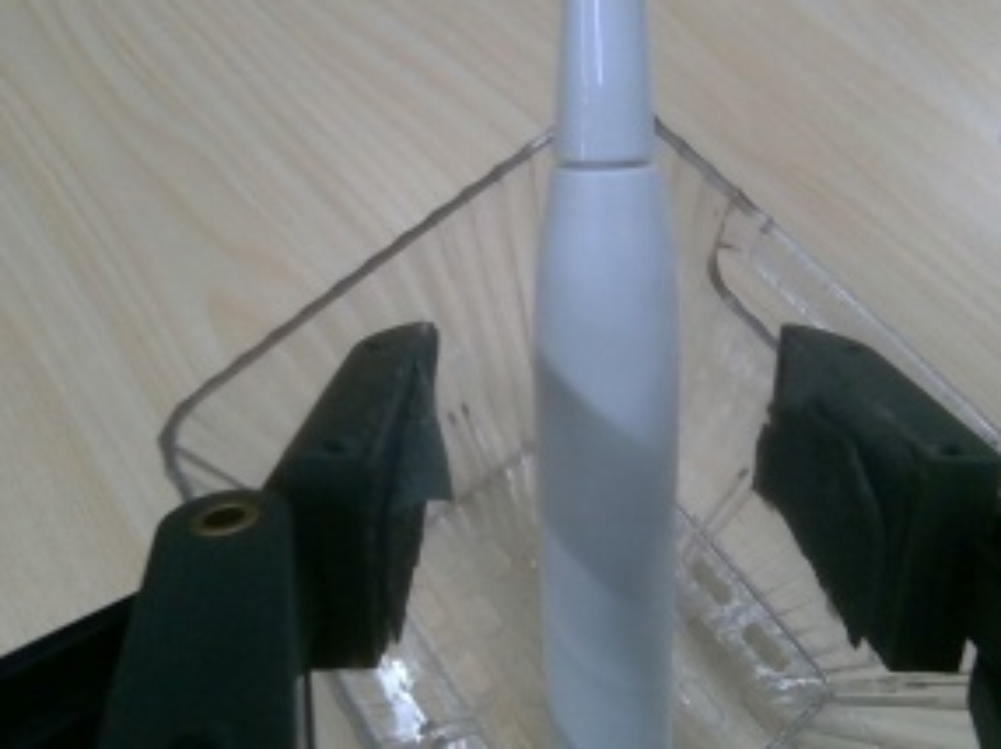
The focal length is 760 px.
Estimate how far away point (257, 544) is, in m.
0.063
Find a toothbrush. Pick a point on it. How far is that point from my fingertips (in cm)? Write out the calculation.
Where the fingertips would meet: at (594, 373), depth ~ 11.2 cm
Toothbrush: at (603, 267), depth ~ 11.0 cm
Ahead = object depth - fingertip depth = 11.0 - 11.2 = -0.2 cm
Right of the fingertips ~ 0.1 cm
Down from the fingertips ~ -1.5 cm
Total distance = sqrt(ahead**2 + right**2 + down**2) = sqrt((-0.2)**2 + 0.1**2 + (-1.5)**2) = 1.5 cm
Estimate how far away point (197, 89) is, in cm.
28.4
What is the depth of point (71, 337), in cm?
23.9
